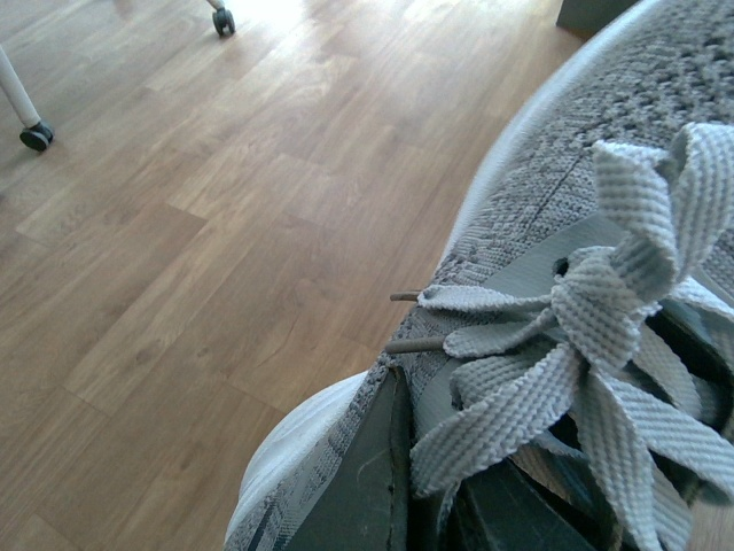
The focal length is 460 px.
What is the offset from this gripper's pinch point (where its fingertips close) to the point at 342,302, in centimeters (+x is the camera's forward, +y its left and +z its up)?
(55.7, 4.4, -0.9)

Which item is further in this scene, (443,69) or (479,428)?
(443,69)

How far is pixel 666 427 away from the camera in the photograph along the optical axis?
2.72 inches

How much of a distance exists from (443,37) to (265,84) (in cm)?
43.3

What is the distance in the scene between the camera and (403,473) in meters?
0.065

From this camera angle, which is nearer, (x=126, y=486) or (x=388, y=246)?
(x=126, y=486)

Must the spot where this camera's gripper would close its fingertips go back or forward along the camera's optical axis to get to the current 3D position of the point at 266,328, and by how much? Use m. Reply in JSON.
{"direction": "forward", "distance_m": 0.544}

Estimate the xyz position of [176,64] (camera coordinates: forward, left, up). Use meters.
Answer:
(1.120, 0.471, 0.534)

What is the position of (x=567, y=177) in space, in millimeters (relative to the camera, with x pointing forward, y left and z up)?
(101, -44, 23)

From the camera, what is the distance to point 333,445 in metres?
0.109

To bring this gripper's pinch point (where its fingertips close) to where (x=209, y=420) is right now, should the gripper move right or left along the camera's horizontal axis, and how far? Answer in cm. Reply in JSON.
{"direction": "left", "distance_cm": 20.8}

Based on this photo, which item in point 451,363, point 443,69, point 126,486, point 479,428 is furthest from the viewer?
point 443,69

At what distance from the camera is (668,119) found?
0.097 m

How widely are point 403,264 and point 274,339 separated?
218mm

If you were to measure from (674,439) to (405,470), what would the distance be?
4.2 cm

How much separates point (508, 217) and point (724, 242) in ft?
0.133

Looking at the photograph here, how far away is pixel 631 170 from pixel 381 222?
2.253ft

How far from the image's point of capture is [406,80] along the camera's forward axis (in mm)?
973

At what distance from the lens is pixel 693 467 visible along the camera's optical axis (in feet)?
0.227

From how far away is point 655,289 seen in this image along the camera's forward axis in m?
0.063

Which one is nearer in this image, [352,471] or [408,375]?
[352,471]

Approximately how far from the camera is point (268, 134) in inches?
35.51

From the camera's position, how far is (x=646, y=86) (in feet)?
0.339

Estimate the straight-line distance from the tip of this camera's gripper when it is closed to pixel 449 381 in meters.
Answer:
0.022

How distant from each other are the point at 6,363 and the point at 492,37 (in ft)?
3.715

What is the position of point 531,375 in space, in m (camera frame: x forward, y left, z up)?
(0.065, -0.023, -0.013)

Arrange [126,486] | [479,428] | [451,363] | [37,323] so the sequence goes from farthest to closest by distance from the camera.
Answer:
[37,323] → [126,486] → [451,363] → [479,428]
